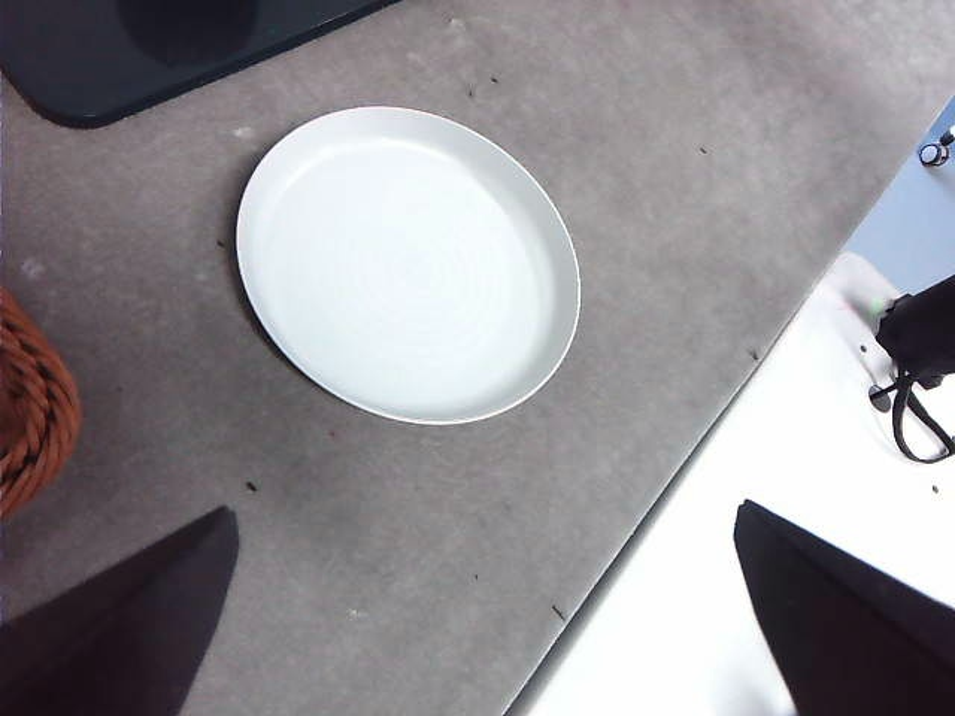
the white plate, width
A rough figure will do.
189 millimetres
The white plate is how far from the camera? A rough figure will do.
372 millimetres
